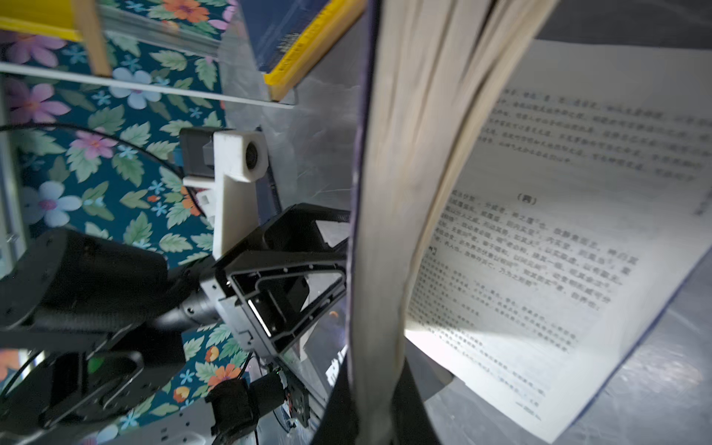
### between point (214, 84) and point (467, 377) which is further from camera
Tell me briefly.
Point (214, 84) sits farther back.

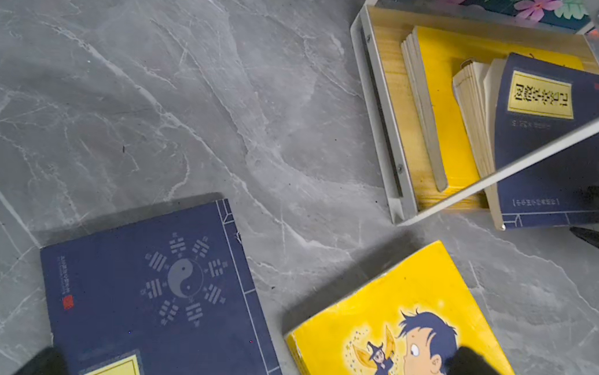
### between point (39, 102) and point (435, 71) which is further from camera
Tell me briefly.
Point (435, 71) sits farther back.

